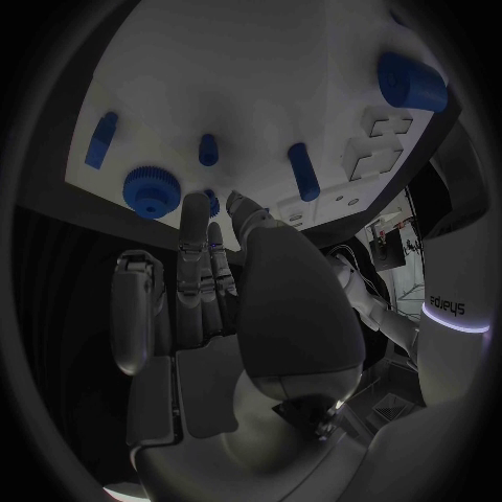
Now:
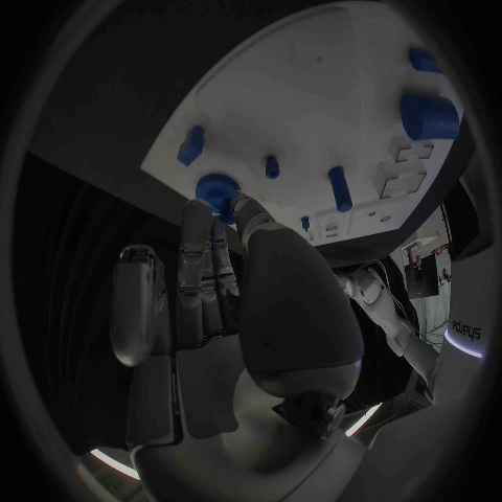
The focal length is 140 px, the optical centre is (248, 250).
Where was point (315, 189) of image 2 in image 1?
[271, 175]
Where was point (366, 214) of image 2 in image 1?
[333, 199]
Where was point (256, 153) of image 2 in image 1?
[184, 133]
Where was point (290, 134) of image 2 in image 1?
[227, 99]
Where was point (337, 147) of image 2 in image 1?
[297, 116]
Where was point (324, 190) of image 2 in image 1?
[283, 175]
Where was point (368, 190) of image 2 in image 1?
[336, 173]
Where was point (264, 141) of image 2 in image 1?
[191, 115]
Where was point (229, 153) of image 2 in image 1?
[155, 140]
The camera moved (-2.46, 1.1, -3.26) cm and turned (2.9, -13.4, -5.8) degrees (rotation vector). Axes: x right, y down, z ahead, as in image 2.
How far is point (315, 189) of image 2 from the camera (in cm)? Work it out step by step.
Match in image 1: (271, 175)
Lens distortion: too large to triangulate
Estimated depth: about 15.3 cm
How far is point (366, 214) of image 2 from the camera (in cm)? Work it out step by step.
Match in image 1: (333, 199)
Lens distortion: too large to triangulate
Estimated depth: about 20.1 cm
